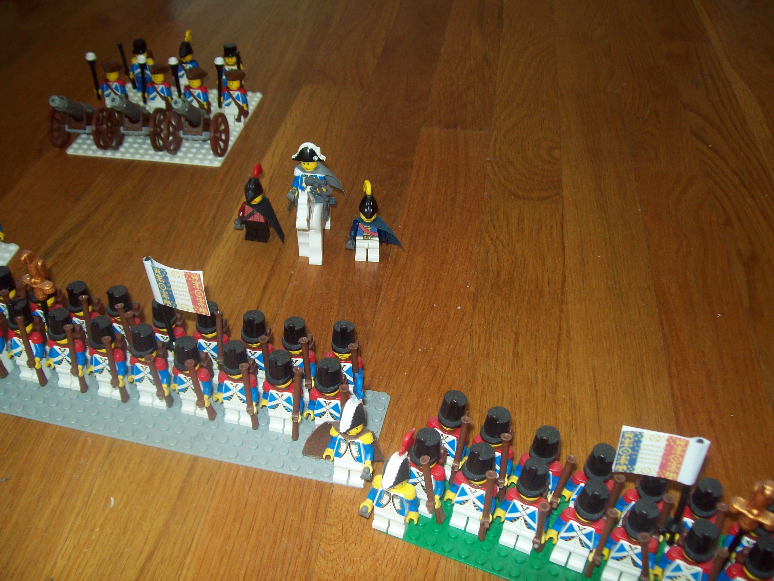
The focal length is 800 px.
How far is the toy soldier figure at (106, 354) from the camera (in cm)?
40.9
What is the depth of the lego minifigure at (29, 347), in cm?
41.7
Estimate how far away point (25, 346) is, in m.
0.41
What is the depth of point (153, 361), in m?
0.39
